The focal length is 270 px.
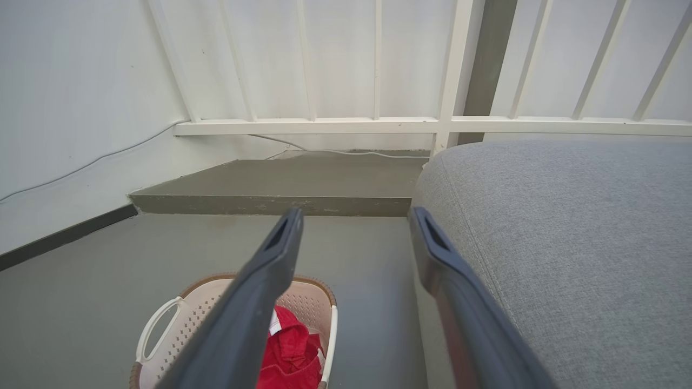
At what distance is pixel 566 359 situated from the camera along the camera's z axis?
17.9 centimetres

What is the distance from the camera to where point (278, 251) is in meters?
0.08

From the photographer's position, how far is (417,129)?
791mm

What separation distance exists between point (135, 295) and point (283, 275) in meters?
0.75

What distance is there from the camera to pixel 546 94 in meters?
0.77

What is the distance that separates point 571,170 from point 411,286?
0.39 m

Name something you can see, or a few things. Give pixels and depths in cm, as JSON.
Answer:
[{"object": "laundry basket", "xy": [178, 324], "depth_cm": 44.2}]

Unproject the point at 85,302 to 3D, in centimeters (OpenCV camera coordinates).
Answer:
(-62.1, 26.3, 60.2)

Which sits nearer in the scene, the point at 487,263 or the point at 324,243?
the point at 487,263

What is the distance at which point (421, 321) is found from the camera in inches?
16.06

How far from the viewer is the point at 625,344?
0.563ft

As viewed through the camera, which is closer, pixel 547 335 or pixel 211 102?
pixel 547 335

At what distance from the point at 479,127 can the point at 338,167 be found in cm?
46.2

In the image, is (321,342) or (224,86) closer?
(321,342)

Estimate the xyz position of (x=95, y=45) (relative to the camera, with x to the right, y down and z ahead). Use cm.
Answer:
(-64.5, -38.1, 64.6)

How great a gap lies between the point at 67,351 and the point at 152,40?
0.79m

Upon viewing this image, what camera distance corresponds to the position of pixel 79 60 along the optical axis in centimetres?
63.7

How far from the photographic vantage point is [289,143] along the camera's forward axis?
41.30 inches
